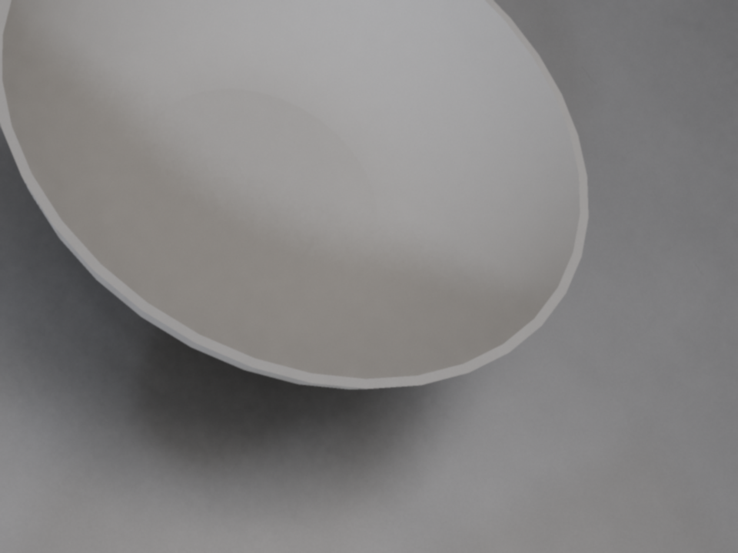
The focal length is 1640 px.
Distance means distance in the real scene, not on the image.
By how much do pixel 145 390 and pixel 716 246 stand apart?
233 millimetres

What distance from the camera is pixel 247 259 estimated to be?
503mm

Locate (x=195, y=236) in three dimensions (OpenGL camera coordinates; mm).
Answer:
(-53, 12, -500)

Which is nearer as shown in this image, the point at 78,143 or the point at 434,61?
the point at 78,143

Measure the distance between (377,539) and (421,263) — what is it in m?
0.096

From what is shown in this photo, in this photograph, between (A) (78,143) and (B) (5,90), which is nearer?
(B) (5,90)

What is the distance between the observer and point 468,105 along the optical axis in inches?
21.58

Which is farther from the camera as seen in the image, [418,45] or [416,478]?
[418,45]

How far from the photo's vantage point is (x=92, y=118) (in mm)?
503

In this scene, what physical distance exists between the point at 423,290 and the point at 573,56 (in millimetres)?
150

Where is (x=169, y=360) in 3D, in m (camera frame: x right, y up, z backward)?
(-0.058, -0.025, -0.477)

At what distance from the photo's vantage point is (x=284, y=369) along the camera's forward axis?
1.423 feet

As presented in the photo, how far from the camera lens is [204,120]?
526 millimetres

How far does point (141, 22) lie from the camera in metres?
0.524

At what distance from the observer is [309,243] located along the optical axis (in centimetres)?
51.6

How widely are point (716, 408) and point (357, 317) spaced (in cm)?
13.3

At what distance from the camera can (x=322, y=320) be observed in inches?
19.71
